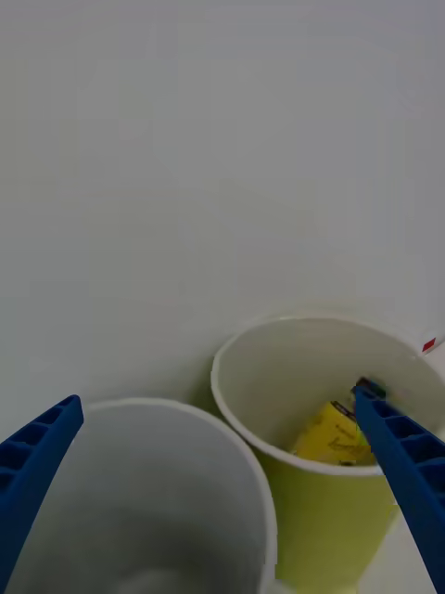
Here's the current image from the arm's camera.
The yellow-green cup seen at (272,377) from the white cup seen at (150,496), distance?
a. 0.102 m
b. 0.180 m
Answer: b. 0.180 m
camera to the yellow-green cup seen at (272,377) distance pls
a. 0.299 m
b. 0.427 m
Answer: b. 0.427 m
